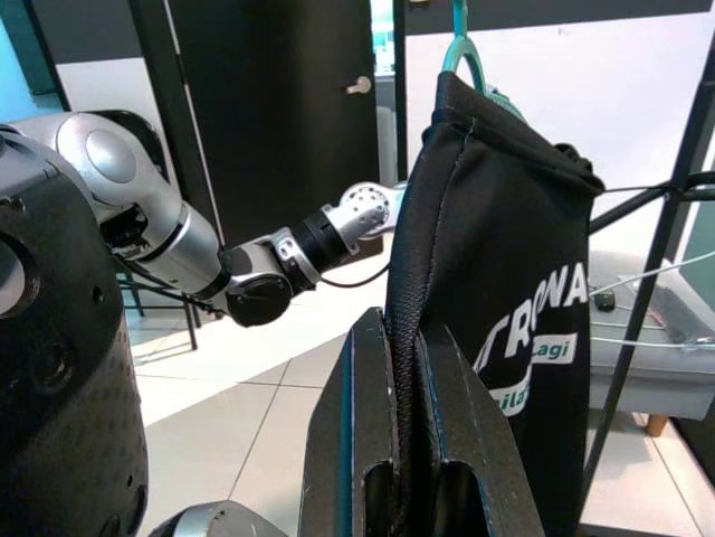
The estimated distance from the surface at [116, 236] to the surface at [678, 335] is 46.2 inches.
Measured from the camera, the surface at [678, 335] is 40.9 inches away.
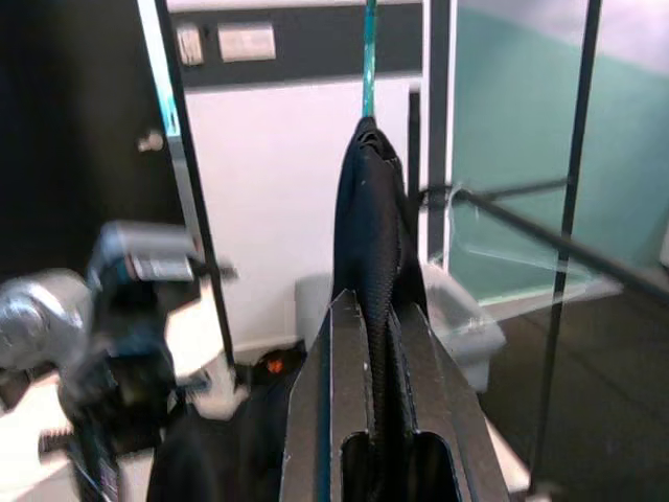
The estimated distance from the surface at [358, 247] to the surface at [399, 295] is 0.6 inches.
Measured from the camera, the surface at [389, 396] is 3.0 inches away.
